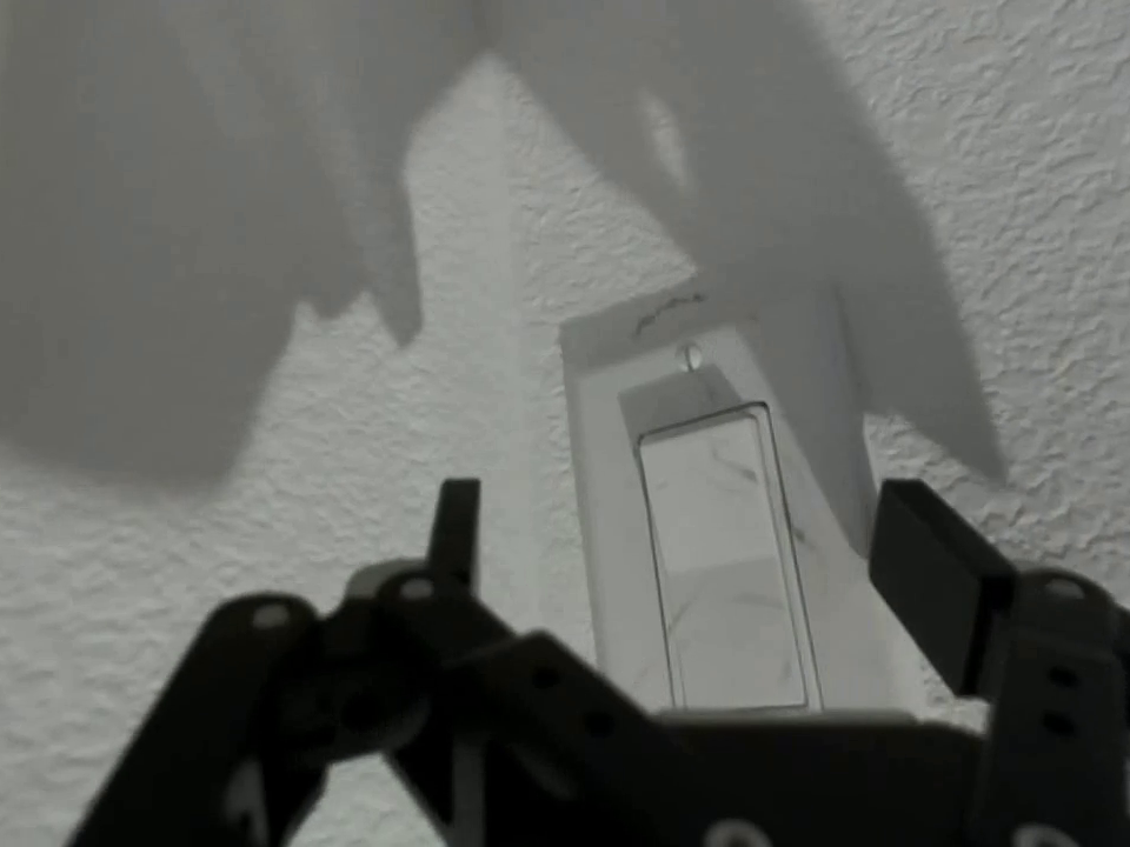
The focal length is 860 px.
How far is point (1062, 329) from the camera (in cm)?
16.0
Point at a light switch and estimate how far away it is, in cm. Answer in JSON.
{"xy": [728, 553], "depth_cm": 19.0}
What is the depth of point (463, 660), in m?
0.10
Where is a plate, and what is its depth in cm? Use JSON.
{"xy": [845, 637], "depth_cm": 17.3}
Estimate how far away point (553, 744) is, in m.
0.08
